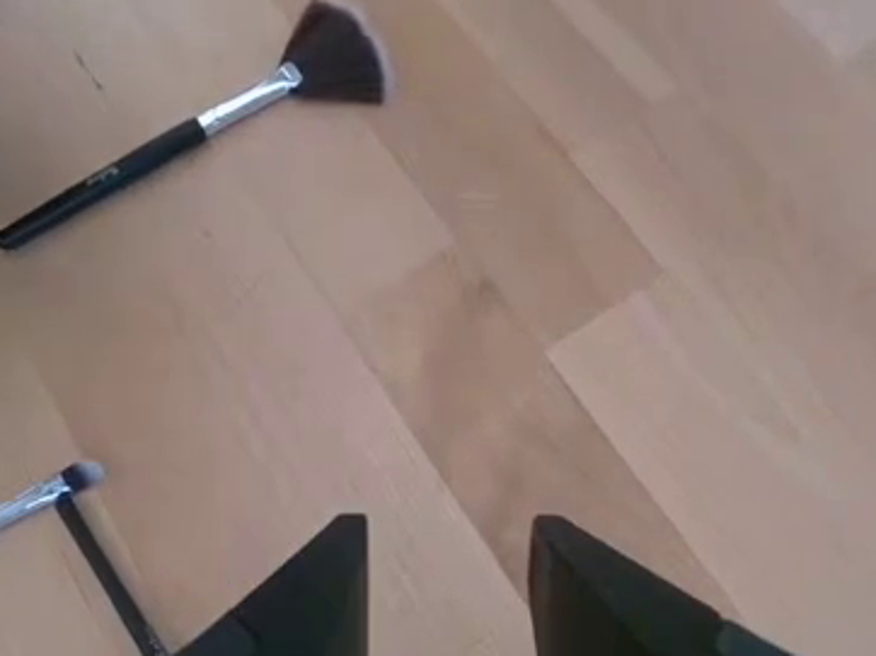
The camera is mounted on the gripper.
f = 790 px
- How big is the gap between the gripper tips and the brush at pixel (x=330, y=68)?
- Approx. 234 mm.
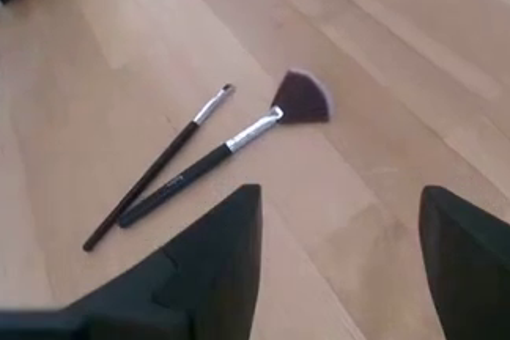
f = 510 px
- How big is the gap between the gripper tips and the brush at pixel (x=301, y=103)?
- Approx. 222 mm.
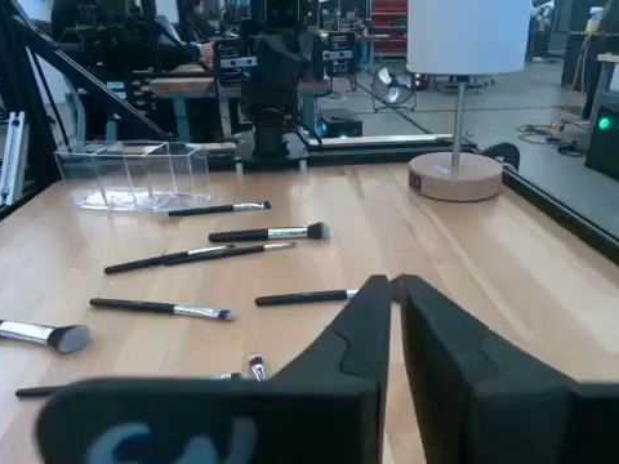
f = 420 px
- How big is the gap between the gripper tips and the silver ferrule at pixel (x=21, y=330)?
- Approx. 358 mm.
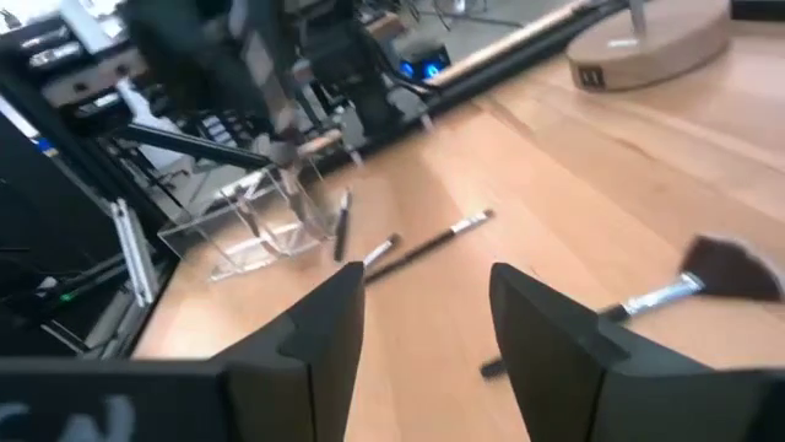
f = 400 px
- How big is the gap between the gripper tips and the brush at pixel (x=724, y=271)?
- Approx. 192 mm.
